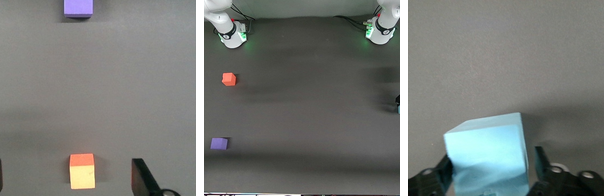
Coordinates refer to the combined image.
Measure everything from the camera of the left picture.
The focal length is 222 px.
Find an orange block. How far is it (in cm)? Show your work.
Location: (82, 171)
Edge pixels: (81, 153), (82, 188)
Apparent size = √((82 - 81)² + (188 - 153)²) = 35 px
Real size ≈ 8.5 cm
Distance from the camera = focal length × real size / apparent size = 222 × 8.5 / 35 = 53.9 cm
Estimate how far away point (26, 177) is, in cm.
61.3
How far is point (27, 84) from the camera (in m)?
0.563
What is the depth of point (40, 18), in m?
0.532
